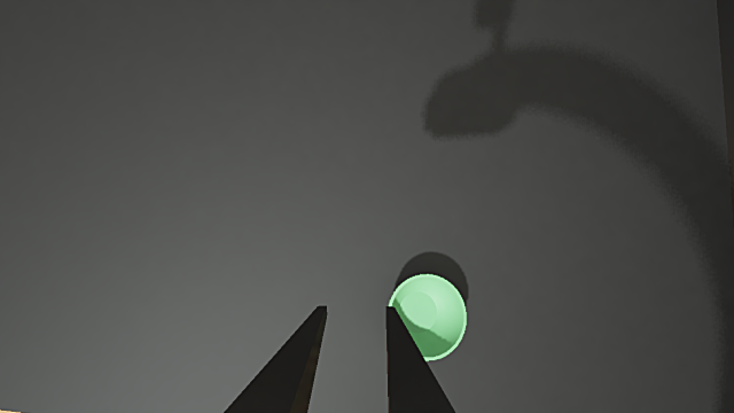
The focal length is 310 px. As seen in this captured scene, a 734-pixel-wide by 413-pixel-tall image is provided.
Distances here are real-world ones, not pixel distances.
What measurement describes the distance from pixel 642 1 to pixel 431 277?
61.8 centimetres

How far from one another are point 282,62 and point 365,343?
0.37 metres

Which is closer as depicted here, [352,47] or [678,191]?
[352,47]

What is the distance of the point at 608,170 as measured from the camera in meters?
0.46

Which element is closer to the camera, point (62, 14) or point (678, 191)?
point (62, 14)

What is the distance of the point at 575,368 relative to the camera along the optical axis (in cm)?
39.7

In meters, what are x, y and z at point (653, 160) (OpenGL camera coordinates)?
(0.436, 0.071, -0.479)

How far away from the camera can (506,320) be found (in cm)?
39.5

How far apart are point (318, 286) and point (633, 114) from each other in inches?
21.39

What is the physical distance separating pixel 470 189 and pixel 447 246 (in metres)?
0.08

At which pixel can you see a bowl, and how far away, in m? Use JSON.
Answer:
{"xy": [431, 313], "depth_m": 0.379}

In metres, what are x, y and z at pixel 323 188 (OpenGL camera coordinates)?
(-0.054, 0.022, -0.391)

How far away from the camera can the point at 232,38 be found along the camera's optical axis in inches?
16.17

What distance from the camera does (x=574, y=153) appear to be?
18.07 inches

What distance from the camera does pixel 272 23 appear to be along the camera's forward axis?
0.42 metres

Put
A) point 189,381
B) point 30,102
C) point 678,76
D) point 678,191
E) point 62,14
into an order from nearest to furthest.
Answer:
1. point 189,381
2. point 30,102
3. point 62,14
4. point 678,191
5. point 678,76

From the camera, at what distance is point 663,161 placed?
48.2cm

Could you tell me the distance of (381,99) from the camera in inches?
16.82
